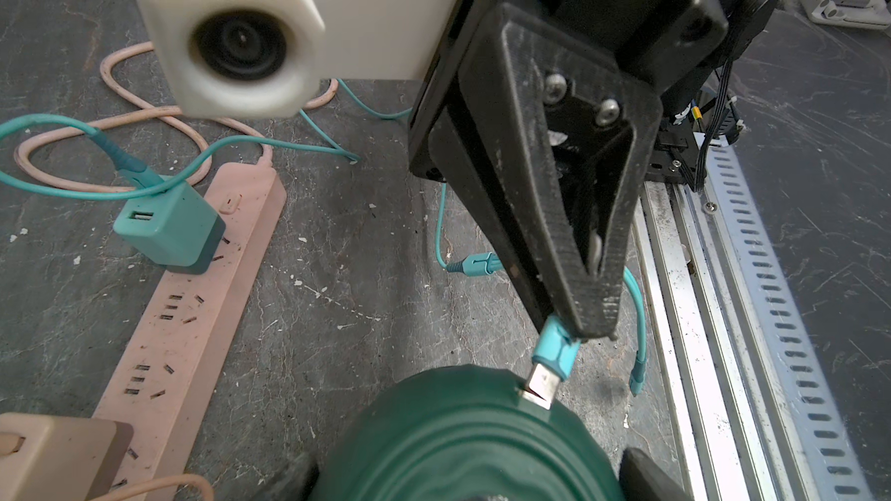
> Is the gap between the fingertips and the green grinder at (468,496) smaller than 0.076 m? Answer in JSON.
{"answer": true}
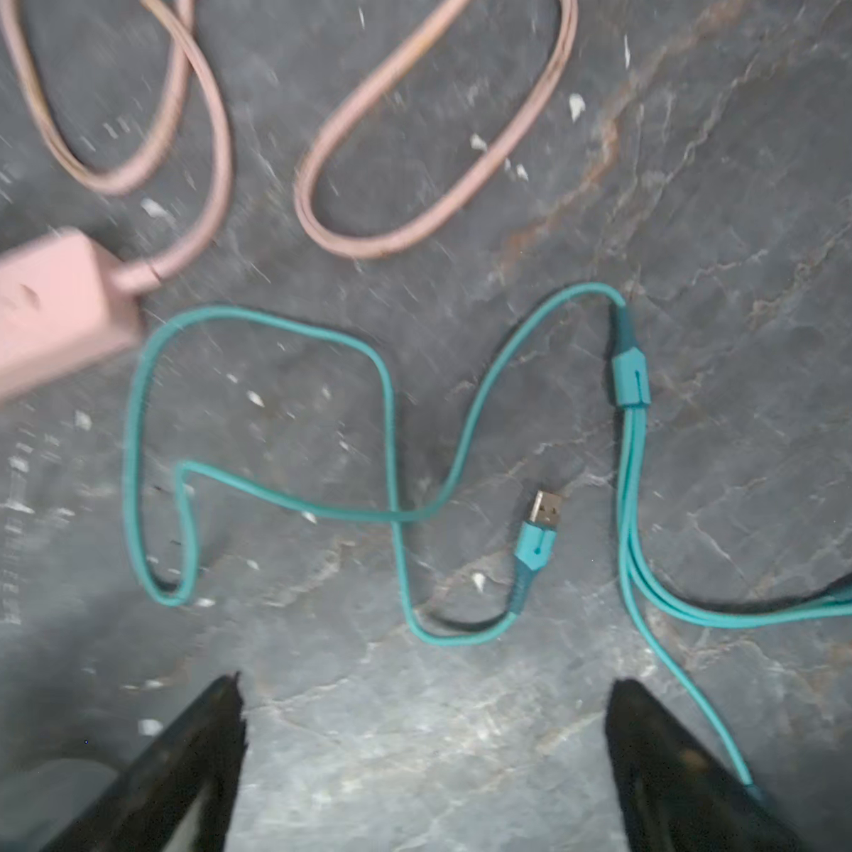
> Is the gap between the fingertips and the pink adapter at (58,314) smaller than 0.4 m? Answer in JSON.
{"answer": true}
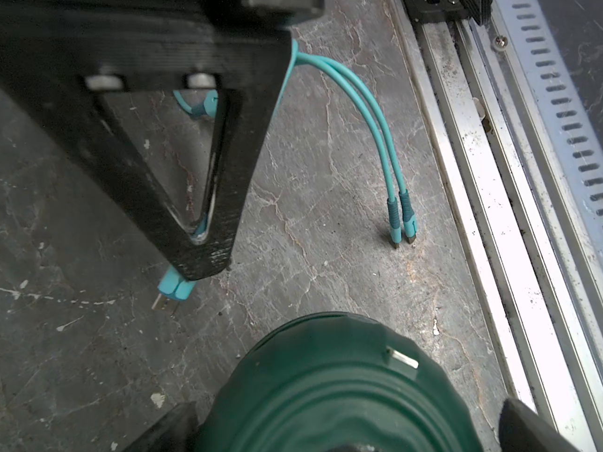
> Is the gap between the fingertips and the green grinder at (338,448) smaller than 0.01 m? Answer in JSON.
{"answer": false}
